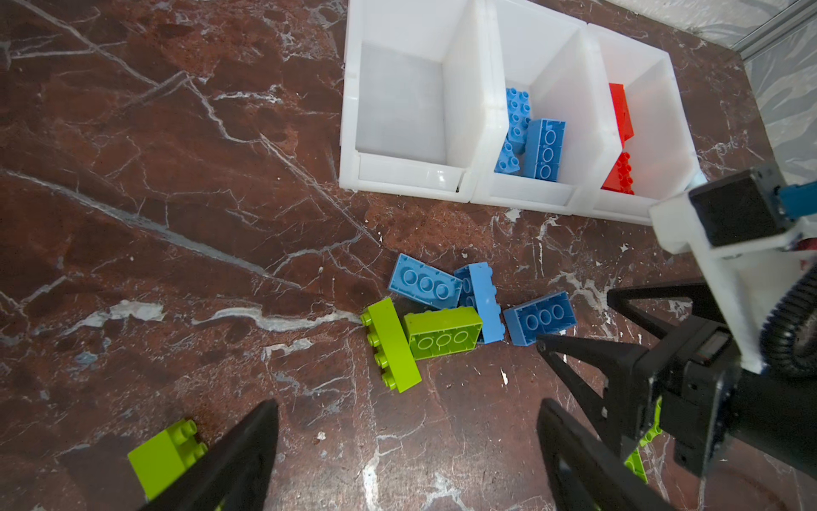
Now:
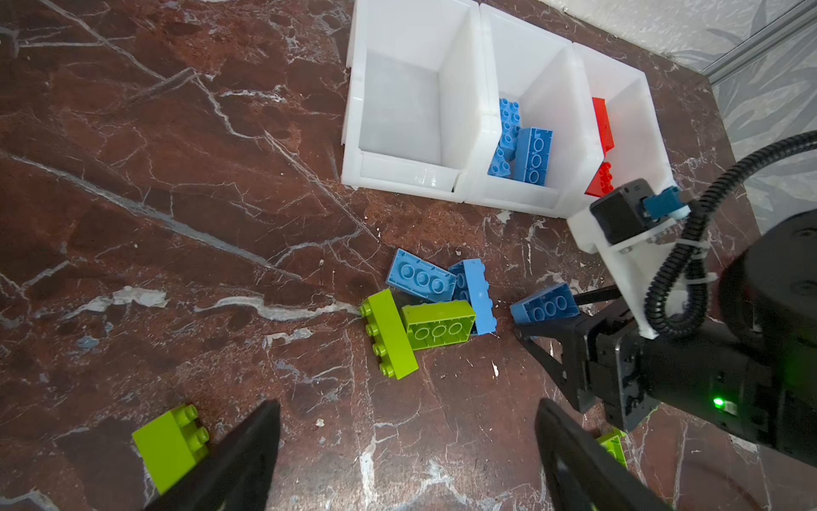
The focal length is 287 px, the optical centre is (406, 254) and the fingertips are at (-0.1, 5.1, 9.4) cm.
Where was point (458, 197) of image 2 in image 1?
[463, 197]
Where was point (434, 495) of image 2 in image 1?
[440, 508]
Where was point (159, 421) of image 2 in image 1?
[157, 438]
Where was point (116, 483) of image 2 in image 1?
[118, 500]
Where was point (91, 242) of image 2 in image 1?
[87, 257]
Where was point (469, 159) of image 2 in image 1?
[474, 157]
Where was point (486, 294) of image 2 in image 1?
[494, 299]
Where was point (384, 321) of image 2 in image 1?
[384, 332]
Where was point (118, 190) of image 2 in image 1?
[113, 202]
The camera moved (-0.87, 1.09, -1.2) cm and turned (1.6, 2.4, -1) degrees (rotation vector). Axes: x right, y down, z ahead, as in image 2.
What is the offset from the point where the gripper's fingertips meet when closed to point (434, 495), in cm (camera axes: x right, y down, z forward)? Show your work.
In image 1: (440, 508)
Lens distortion: small
Corrected for the turn = (440, 508) rotated by (-1.6, -2.4, 1) degrees = (424, 522)
Parallax in y = 522 - 495 = 27 px
Pixels from centre = 522 - 254 = 268 px
Depth = (focal length · move down - pixels from centre · move ahead) / parallax = (287 · 1.09 - 268 · (-1.2)) / 27 = (312.83 - (-321.6)) / 27 = 634.43 / 27 = 23.5 cm
Right of the camera ≈ 2.3 cm
Down from the camera ≈ 18.5 cm
Offset = (right, down, depth) - fingertips = (2.3, 18.5, 23.5) - (-0.1, 5.1, 9.4) = (2.4, 13.4, 14.1) cm
Between the fingers? no
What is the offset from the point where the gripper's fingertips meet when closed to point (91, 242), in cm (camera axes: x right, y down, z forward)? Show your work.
In image 1: (87, 257)
Lens distortion: small
Corrected for the turn = (87, 257) rotated by (-1.6, -2.4, 1) degrees = (59, 259)
Parallax in x = 59 - 91 = -32 px
Pixels from centre = 59 - 406 = -347 px
Depth = (focal length · move right - pixels from centre · move ahead) / parallax = (287 · (-0.87) - (-347) · (-1.2)) / (-32) = (-249.69 - 416.4) / (-32) = -666.09 / (-32) = 20.8 cm
Right of the camera ≈ -23.0 cm
Down from the camera ≈ -0.8 cm
Offset = (right, down, depth) - fingertips = (-23.0, -0.8, 20.8) - (-0.1, 5.1, 9.4) = (-22.9, -5.9, 11.4) cm
Between the fingers? no
